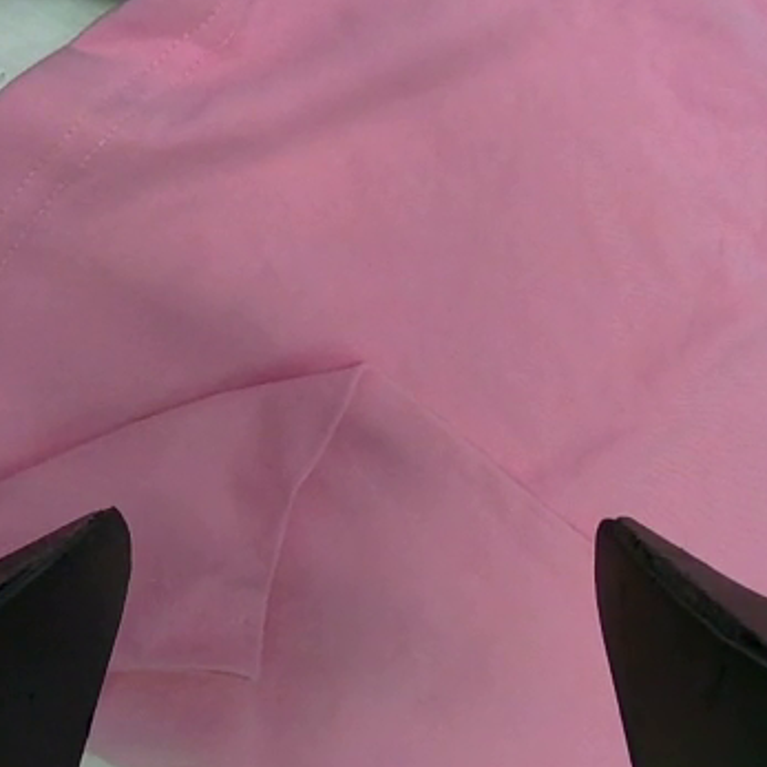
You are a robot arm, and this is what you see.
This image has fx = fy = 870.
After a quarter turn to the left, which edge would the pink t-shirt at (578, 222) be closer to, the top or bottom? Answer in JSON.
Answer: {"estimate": "top"}
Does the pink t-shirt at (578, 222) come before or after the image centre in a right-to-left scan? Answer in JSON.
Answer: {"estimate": "before"}
